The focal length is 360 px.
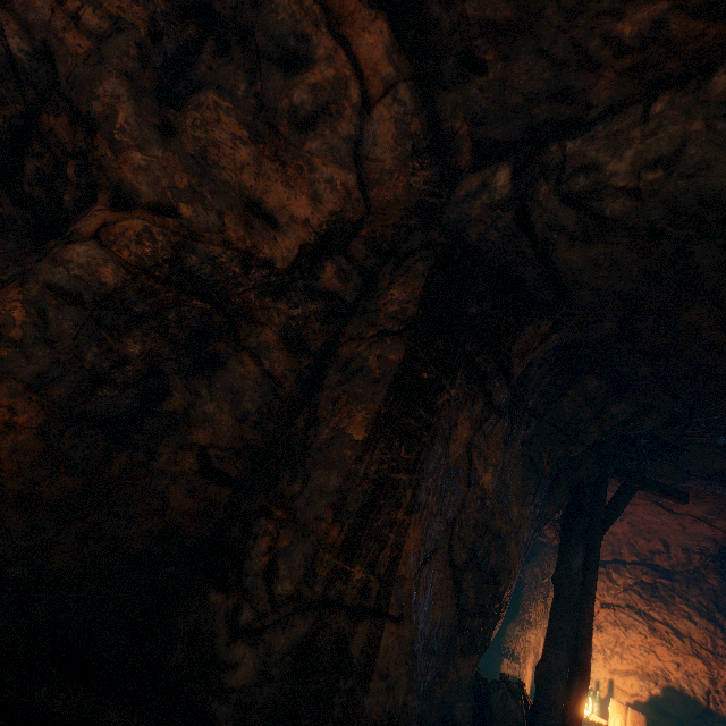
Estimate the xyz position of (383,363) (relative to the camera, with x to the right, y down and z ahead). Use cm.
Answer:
(20, 1, 338)

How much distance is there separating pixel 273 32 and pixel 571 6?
2.45 meters

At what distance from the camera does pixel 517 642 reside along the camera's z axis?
8586 millimetres

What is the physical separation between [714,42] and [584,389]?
12.3 feet

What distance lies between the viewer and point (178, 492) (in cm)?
320

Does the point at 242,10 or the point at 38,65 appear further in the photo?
the point at 242,10

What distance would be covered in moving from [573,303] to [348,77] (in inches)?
131

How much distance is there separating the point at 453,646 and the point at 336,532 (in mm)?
3070

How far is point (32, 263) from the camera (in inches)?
113

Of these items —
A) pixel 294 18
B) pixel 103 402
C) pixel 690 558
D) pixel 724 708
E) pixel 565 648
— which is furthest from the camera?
pixel 690 558

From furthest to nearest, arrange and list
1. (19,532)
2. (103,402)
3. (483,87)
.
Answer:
(483,87), (103,402), (19,532)

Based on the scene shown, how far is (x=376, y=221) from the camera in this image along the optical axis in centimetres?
404

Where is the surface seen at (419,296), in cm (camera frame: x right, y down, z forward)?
(58, -69, 377)

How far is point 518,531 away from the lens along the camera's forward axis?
4.80 metres

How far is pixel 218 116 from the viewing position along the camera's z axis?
3426 millimetres

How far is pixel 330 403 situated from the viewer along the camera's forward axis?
3332 mm

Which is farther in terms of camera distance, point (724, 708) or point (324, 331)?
point (724, 708)

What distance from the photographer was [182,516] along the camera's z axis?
311 centimetres

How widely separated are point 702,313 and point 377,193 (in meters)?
3.53

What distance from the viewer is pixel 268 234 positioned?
347 cm

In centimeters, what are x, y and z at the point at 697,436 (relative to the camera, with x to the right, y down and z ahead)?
(469, 103, 510)

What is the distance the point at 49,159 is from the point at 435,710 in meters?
7.02

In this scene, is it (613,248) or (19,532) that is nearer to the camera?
(19,532)
